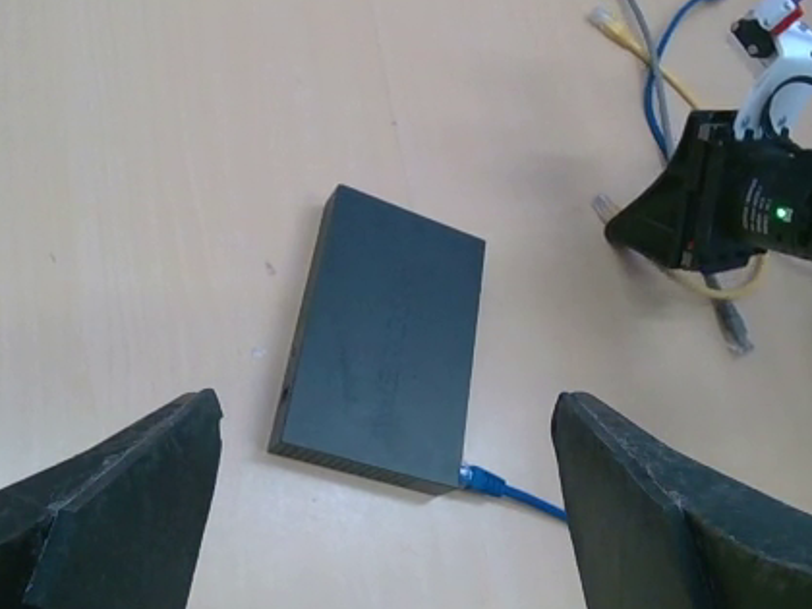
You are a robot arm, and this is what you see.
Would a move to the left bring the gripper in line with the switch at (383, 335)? Yes.
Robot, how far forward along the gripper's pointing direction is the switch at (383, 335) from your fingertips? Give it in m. 0.174 meters.
